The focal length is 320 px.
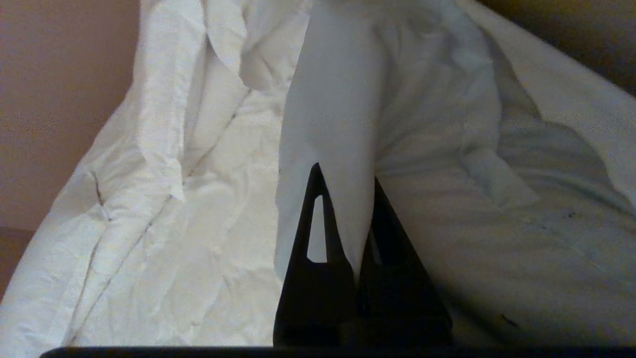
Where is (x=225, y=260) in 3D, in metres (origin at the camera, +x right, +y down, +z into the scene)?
(-0.206, 0.176, 0.704)

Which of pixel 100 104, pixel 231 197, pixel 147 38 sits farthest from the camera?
pixel 100 104

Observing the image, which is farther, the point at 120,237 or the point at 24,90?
the point at 24,90

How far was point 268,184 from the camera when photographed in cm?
68.1

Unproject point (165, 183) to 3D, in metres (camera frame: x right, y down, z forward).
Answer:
(-0.387, 0.007, 0.807)

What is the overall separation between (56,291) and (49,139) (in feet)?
4.50

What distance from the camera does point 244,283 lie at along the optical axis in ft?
2.09

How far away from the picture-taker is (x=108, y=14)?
163.9 cm

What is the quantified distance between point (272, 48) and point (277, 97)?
0.381 ft

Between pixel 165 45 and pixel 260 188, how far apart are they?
0.34m

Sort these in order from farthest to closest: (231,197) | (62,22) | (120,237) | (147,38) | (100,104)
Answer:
(100,104) > (62,22) > (120,237) > (231,197) > (147,38)

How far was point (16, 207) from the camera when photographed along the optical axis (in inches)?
86.29

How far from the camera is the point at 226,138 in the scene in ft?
2.77

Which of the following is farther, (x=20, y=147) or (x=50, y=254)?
(x=20, y=147)

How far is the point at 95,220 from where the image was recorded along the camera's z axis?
1.02 metres

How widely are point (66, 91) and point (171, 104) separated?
162.1 centimetres

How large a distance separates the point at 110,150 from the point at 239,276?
2.610ft

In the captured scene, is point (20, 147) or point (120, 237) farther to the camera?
point (20, 147)

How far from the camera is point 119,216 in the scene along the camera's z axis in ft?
3.22

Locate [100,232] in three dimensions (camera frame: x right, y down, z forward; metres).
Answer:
(-0.695, 0.166, 1.011)

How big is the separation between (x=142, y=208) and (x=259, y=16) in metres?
0.68

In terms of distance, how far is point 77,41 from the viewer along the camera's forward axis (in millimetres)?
1667

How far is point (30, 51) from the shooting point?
5.296 feet
